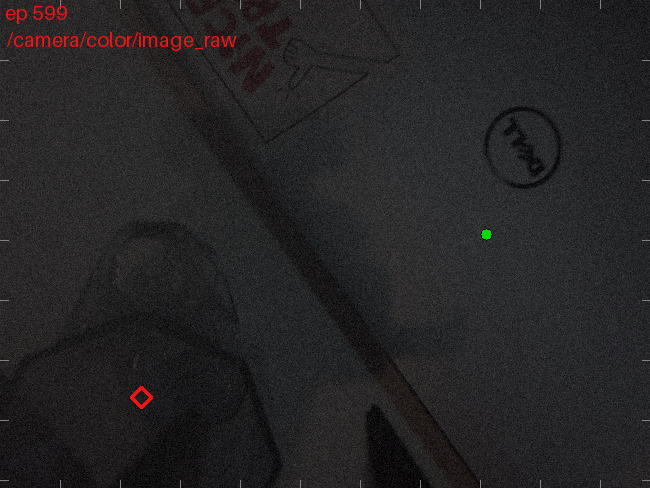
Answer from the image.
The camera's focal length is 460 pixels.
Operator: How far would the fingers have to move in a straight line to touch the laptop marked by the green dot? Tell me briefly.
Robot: That's about 6.3 in.
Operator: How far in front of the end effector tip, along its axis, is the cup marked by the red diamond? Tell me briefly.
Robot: I'd say 3.5 in.
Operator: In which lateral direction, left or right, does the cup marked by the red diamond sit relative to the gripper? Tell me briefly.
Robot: Going by the photo, left.
